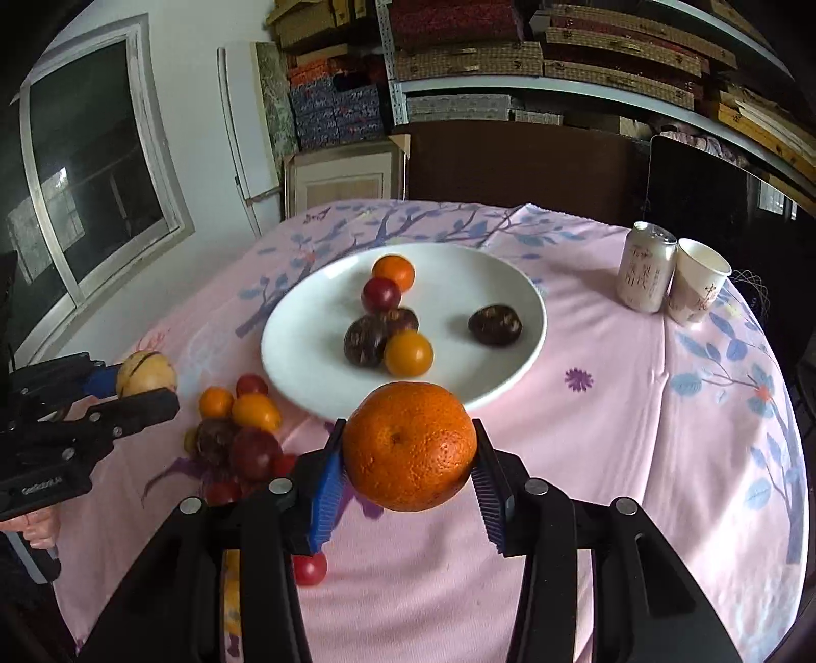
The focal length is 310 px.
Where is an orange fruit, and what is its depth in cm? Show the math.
Position in the image: (395, 268)
Opposite edges: (376, 261), (413, 280)
Size in pixels = sqrt((413 - 376)**2 + (280 - 261)**2) = 42 px
Actual size ~ 4.3 cm
Distance from the camera = focal length * actual size / size in pixels = 310 * 4.3 / 42 = 31.7 cm
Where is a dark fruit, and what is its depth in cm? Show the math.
Position in the image: (494, 325)
Opposite edges: (477, 339), (515, 312)
Size in pixels = sqrt((515 - 477)**2 + (339 - 312)**2) = 47 px
Actual size ~ 4.0 cm
Distance from the camera = focal length * actual size / size in pixels = 310 * 4.0 / 47 = 26.4 cm
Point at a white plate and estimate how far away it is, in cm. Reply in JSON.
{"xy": [307, 366], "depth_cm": 26.1}
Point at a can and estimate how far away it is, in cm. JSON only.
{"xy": [647, 263], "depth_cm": 24.3}
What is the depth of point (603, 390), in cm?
21.7
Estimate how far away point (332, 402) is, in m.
0.223
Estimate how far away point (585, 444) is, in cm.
18.7
